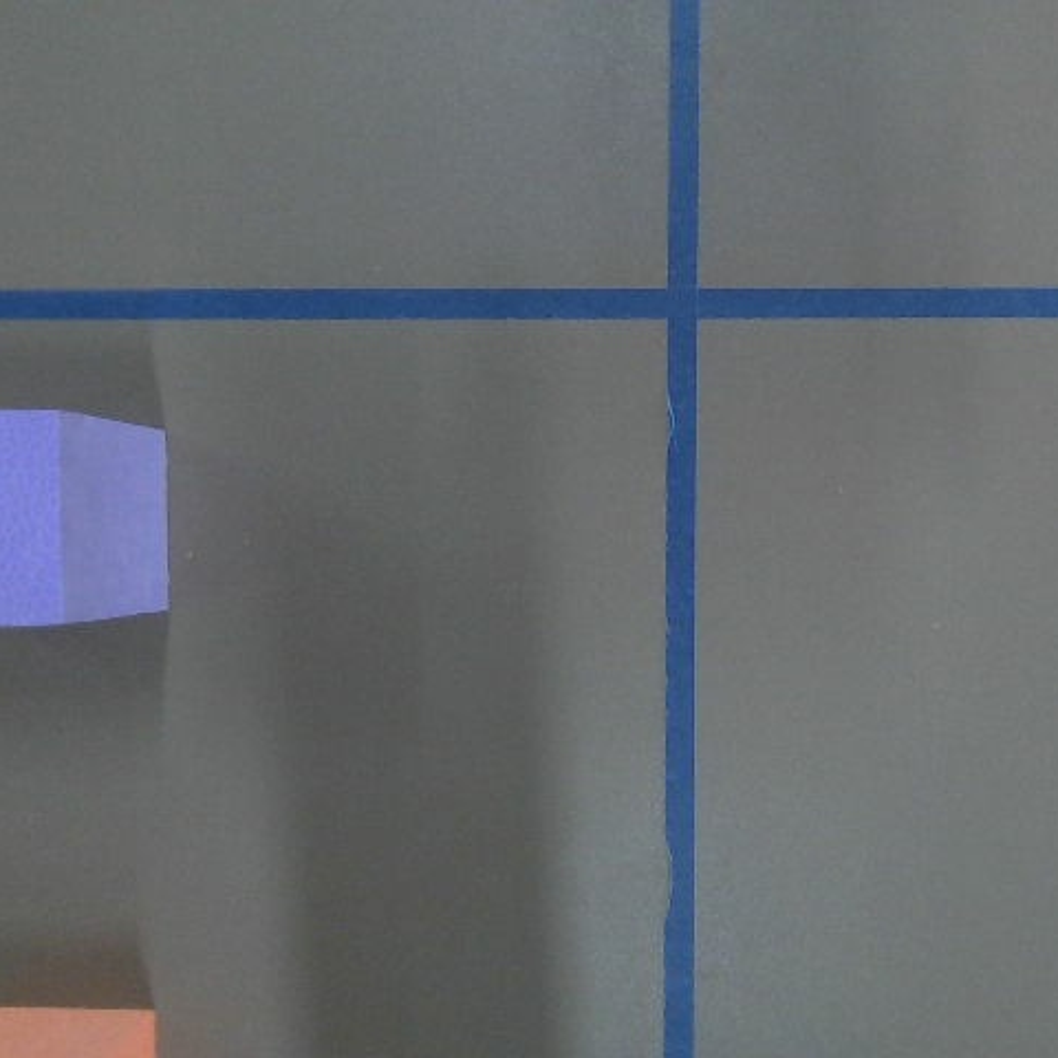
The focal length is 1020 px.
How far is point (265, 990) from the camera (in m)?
0.347
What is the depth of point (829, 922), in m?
0.347
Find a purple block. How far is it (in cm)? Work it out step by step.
Pixel: (60, 486)
Edges: (63, 413), (63, 622)
Apparent span = 622 - 413 = 209 px
Real span ≈ 5.9 cm
Distance = focal length * real span / apparent span = 1020 * 5.9 / 209 = 28.8 cm
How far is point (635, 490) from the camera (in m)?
0.345
